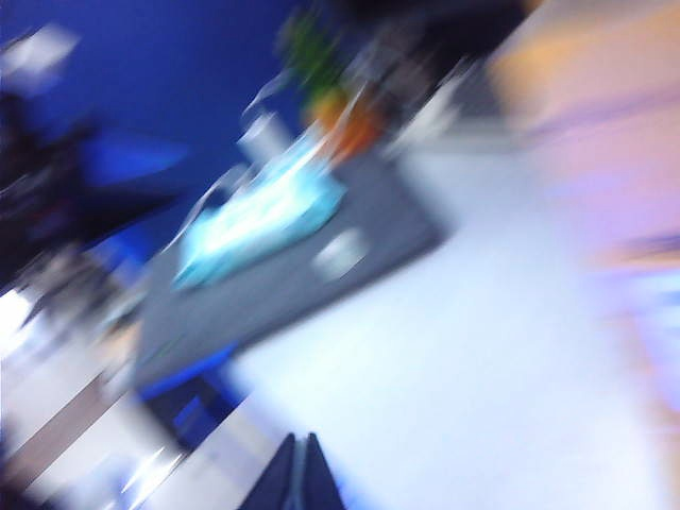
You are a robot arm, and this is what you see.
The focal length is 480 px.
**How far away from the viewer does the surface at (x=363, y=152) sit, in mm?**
726

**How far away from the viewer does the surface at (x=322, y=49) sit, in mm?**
682

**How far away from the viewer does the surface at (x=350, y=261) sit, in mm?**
527

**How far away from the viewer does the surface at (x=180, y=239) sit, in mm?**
781

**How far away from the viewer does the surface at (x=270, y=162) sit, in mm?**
826

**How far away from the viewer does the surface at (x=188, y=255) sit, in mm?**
637

